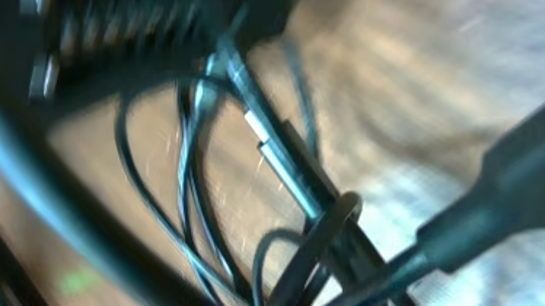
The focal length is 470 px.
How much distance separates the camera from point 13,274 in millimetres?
459

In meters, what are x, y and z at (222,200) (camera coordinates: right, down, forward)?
(-0.023, 0.022, 0.212)

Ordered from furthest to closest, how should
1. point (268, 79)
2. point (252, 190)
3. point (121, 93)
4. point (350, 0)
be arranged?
point (252, 190) > point (268, 79) > point (350, 0) > point (121, 93)

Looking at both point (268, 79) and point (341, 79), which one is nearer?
point (341, 79)

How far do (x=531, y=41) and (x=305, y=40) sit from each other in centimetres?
6.9

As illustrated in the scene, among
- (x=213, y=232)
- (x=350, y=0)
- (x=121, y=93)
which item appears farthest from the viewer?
(x=213, y=232)

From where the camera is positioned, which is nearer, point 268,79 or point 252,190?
point 268,79

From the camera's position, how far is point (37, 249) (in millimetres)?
418

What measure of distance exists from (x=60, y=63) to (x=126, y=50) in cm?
1.6

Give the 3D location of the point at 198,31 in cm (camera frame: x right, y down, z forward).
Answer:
(-1.9, -3.0, 12.1)

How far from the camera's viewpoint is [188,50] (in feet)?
0.404

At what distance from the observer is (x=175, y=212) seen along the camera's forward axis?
0.240 metres

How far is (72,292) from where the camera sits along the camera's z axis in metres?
0.384

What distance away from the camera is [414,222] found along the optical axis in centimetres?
14.7

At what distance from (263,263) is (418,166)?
90 mm

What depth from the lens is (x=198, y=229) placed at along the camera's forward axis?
23.0 centimetres

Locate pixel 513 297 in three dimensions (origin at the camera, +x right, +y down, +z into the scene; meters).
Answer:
(0.068, 0.041, 0.131)

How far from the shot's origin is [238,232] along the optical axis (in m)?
0.209

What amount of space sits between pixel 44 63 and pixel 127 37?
0.020 m

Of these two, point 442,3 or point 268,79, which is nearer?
point 442,3

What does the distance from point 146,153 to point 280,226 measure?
0.094m

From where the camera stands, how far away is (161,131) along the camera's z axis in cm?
23.1

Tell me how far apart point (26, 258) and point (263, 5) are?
0.424m
